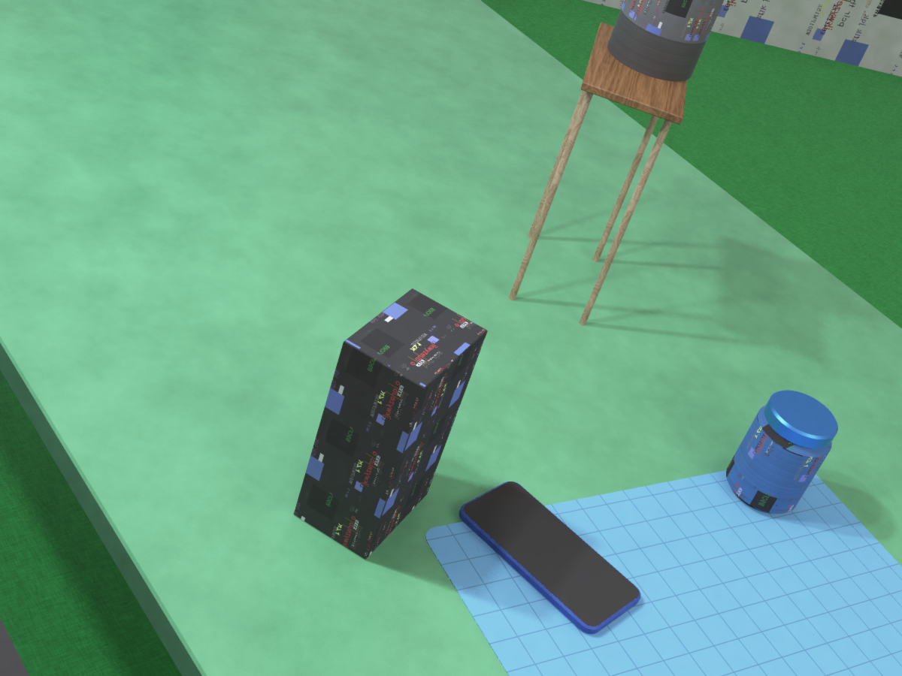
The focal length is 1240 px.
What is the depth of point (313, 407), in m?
1.060
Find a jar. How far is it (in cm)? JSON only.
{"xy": [782, 452], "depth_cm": 107.3}
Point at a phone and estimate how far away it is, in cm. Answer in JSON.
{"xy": [550, 556], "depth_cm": 98.3}
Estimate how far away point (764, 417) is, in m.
1.092
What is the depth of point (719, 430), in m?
1.201
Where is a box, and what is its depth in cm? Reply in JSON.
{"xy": [387, 420], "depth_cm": 86.7}
